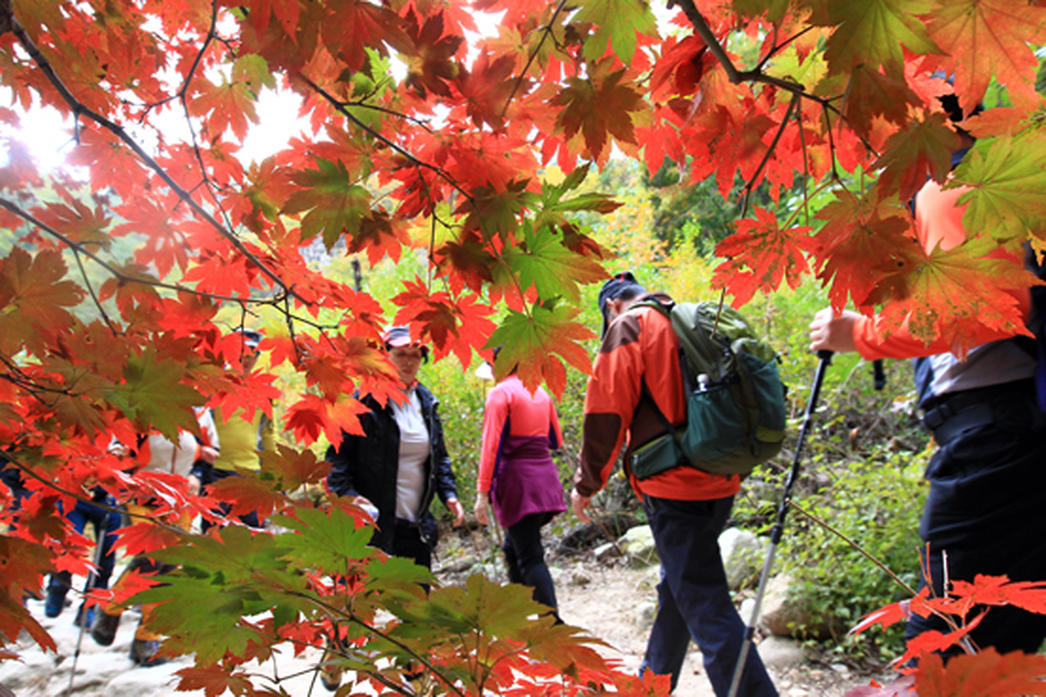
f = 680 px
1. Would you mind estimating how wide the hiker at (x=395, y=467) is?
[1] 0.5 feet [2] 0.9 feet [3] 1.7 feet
3
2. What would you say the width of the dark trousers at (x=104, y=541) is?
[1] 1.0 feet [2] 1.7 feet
1
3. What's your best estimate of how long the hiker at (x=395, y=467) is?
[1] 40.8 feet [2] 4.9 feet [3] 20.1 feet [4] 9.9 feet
2
